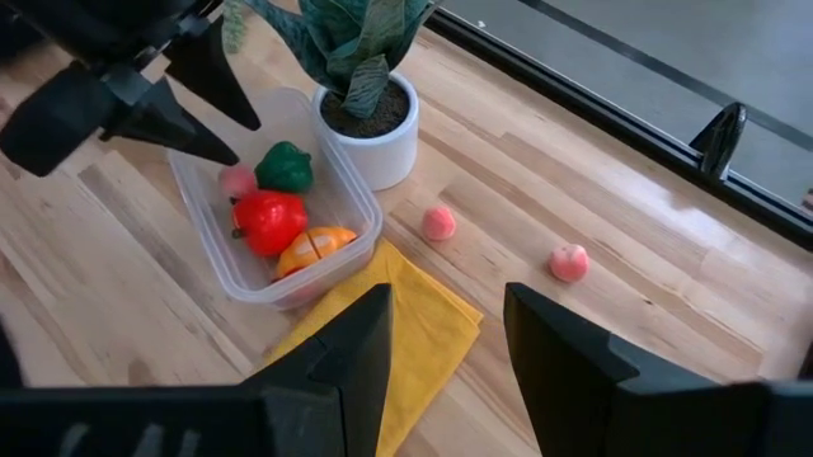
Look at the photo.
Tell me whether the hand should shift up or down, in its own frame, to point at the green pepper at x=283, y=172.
down

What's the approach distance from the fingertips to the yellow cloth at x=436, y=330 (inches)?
~7.6 in

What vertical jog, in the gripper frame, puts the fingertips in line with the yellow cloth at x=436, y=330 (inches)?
down by 5.6 in

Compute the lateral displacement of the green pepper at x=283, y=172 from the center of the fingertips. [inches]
left by 5.1 in

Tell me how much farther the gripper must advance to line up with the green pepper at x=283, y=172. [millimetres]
~273 mm

